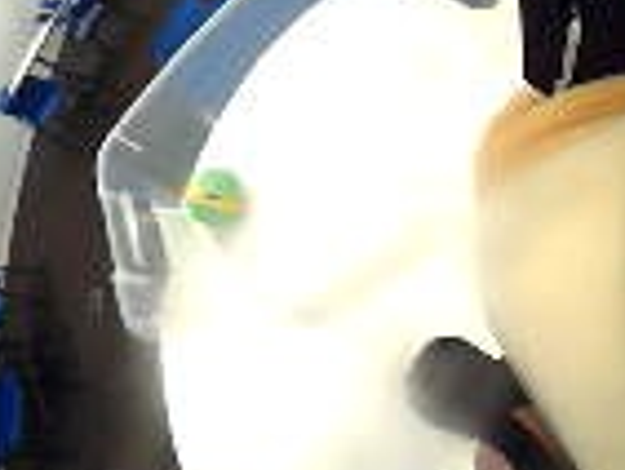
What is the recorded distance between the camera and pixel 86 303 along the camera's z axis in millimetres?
2003

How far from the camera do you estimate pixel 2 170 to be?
3089 millimetres

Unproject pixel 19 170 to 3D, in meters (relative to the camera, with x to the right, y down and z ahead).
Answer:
(-3.626, -0.836, 3.292)

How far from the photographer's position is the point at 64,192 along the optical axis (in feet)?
8.420

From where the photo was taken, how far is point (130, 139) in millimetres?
408

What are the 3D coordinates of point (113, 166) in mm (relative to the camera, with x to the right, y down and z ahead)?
(-258, -92, 396)

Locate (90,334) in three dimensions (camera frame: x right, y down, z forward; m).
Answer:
(-1.431, 0.673, 1.905)

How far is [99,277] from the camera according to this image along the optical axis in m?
1.993

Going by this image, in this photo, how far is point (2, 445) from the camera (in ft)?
4.126

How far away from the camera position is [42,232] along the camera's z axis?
261.9cm

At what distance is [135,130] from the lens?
407mm

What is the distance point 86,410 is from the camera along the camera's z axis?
176.1 centimetres
